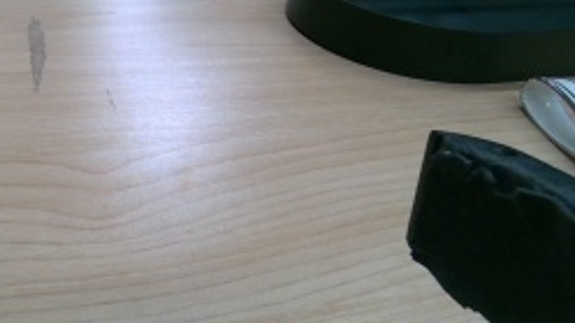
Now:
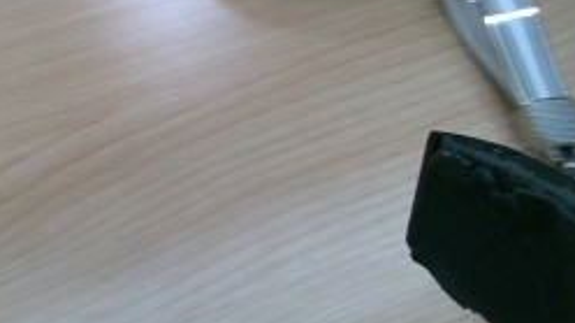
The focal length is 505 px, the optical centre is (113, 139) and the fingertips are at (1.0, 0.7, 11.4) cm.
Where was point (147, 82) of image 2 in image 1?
[260, 120]
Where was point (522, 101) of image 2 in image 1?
out of view
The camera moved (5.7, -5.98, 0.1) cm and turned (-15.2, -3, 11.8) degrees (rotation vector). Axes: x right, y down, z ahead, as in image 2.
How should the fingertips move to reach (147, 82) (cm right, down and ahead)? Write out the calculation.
In image 1: (260, 120)
Lens distortion: small
With the camera's turn undone = (260, 120) rotated by (15.2, 3, -11.8) degrees = (276, -55)
Parallax in y = -55 - 82 = -137 px
Pixels from centre = -55 - 139 = -194 px
Depth = (focal length × move down - pixels from centre × move ahead) / parallax = (505 × (-5.98) - (-194) × 0.1) / (-137) = (-3019.9 - (-19.4)) / (-137) = -3000.5 / (-137) = 21.9 cm
Right of the camera = (x - centre x) × depth / focal length = (147 - 113) × 21.9 / 505 = 1.5 cm
Down from the camera = (y - centre y) × depth / focal length = (82 - 139) × 21.9 / 505 = -2.5 cm
Offset = (right, down, depth) - fingertips = (1.5, -2.5, 21.9) - (1.0, 0.7, 11.4) = (0.5, -3.2, 10.5) cm
Would the fingertips close on that exact spot? no
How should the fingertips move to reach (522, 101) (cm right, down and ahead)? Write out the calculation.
In image 1: out of view, so can't triangulate
Depth by eye ≈ 17.2 cm
Right of the camera ≈ 14.1 cm
Down from the camera ≈ -1.3 cm
Offset = (right, down, depth) - fingertips = (14.1, -1.3, 17.2) - (1.0, 0.7, 11.4) = (13.1, -2.0, 5.8) cm
Would the fingertips close on that exact spot? no
